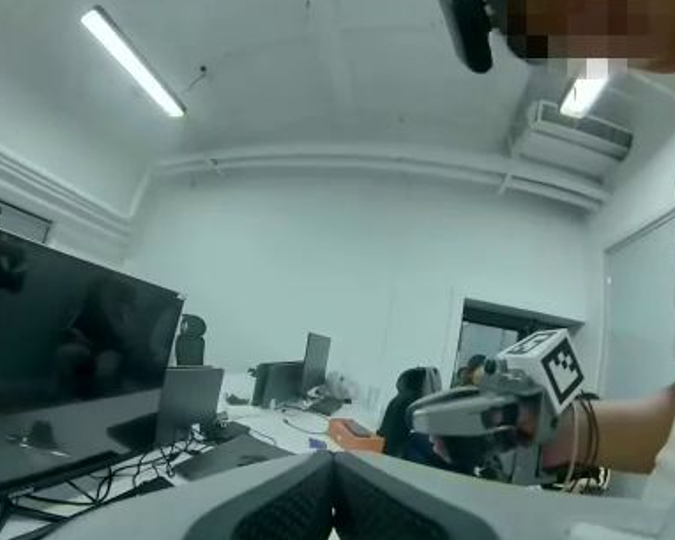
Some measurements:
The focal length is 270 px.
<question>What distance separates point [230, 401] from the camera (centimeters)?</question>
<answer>118.2 cm</answer>
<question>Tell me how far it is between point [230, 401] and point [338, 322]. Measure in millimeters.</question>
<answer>1318 mm</answer>
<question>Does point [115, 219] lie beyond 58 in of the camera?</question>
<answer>yes</answer>
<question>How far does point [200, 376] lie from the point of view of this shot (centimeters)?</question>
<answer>76.0 cm</answer>
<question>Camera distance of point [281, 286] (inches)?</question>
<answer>101.7 in</answer>
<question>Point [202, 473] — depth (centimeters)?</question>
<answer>51.4 cm</answer>
